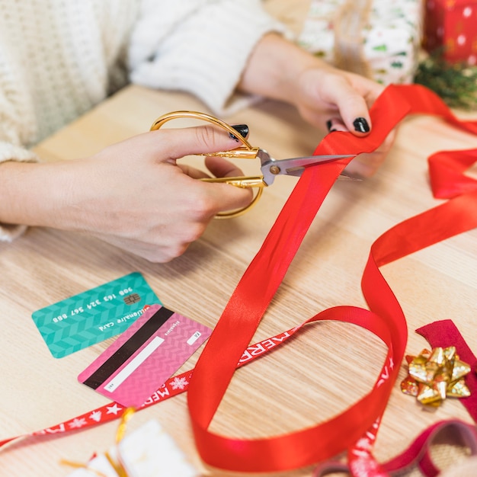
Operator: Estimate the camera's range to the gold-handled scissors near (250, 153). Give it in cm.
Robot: 56.8 cm or so.
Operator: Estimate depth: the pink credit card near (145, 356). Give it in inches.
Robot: The pink credit card near (145, 356) sits about 21.2 in away.
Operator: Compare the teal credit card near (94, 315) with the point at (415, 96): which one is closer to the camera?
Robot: The teal credit card near (94, 315), it seems.
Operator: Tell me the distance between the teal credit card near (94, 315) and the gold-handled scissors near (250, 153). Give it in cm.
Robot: Looks like 16.0 cm.
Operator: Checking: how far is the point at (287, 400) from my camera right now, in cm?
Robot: Looks like 51.2 cm.
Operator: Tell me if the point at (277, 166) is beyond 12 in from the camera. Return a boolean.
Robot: True
